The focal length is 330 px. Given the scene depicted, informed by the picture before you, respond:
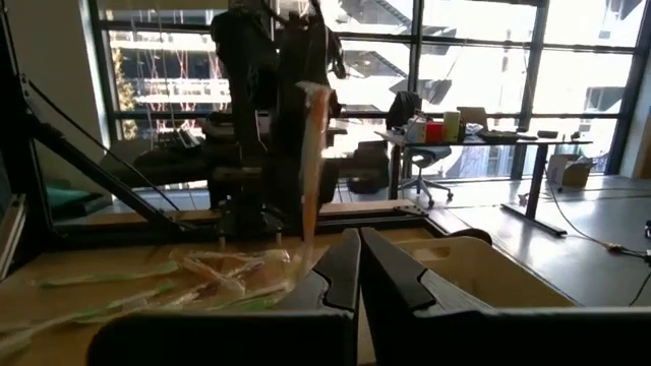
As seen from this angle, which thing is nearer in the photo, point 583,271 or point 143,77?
point 583,271

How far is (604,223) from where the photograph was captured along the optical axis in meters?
2.940

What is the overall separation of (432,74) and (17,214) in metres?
3.684

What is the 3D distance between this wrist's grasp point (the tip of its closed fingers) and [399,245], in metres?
0.360

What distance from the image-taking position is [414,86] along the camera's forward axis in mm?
3612

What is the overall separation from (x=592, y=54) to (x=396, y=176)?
3.032 m

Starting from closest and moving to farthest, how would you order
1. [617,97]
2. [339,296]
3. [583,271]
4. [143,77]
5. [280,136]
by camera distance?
1. [339,296]
2. [280,136]
3. [583,271]
4. [143,77]
5. [617,97]

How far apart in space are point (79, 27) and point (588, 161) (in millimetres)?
5431

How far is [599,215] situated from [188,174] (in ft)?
12.199

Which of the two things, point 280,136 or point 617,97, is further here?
point 617,97

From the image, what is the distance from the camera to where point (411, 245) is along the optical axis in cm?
45.5

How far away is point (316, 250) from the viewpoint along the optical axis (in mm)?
599

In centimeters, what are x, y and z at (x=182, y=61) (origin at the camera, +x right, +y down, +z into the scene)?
(-146.0, -117.8, 318.0)

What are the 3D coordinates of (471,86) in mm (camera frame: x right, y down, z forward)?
(1568, -1078, 3692)

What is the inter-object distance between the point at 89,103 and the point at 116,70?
0.413 m

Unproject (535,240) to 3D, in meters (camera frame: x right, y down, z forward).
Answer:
(1.637, 0.468, 2.630)

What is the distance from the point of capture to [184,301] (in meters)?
0.436

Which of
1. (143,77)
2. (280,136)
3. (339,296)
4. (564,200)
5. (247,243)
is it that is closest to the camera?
(339,296)

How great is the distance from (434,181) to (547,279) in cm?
186.9

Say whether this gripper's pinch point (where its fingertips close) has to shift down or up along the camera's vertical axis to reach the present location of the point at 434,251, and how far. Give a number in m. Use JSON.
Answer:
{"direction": "down", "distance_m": 0.080}

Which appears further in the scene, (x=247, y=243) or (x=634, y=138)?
(x=634, y=138)

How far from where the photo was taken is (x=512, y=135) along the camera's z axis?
2556 millimetres

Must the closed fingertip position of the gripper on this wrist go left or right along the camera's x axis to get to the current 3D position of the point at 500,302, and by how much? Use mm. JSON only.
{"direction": "right", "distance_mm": 205}

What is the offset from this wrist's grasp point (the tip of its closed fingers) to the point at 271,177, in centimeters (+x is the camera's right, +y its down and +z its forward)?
(-6.9, -2.3, 20.4)

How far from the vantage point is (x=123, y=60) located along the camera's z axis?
3.090 m

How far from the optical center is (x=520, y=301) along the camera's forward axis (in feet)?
1.267

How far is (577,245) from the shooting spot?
2.544 meters
